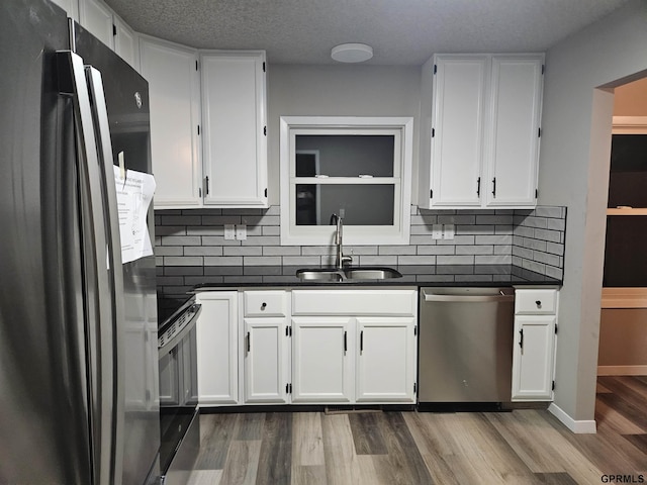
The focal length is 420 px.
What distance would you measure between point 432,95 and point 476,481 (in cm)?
237

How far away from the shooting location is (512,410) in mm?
2844

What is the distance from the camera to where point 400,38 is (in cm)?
264

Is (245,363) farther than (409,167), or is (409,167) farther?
(409,167)

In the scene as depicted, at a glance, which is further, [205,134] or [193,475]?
[205,134]

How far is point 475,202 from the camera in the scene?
3.00 meters

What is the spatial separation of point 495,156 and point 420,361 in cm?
151

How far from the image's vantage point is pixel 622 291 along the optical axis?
132 inches

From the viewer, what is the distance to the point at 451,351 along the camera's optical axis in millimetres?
2752

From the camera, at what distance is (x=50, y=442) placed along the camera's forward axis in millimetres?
691

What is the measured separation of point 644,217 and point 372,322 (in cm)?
241

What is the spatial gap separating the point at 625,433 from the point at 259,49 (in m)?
3.32

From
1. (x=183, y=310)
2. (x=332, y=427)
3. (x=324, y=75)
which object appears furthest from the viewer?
(x=324, y=75)

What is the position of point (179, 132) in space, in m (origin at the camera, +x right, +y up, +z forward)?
(-0.93, 0.71, 2.73)

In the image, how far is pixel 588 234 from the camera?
249 centimetres

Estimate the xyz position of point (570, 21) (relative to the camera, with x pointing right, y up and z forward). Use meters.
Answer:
(1.40, 1.25, 2.40)

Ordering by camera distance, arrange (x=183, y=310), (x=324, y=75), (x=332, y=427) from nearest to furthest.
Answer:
(x=183, y=310) → (x=332, y=427) → (x=324, y=75)

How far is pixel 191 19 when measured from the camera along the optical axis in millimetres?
2348

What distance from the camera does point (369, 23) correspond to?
2406mm

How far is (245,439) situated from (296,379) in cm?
47

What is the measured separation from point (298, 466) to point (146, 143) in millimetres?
1854

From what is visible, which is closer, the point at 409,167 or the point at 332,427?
the point at 332,427

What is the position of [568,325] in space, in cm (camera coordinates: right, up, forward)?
(154, -53, 267)
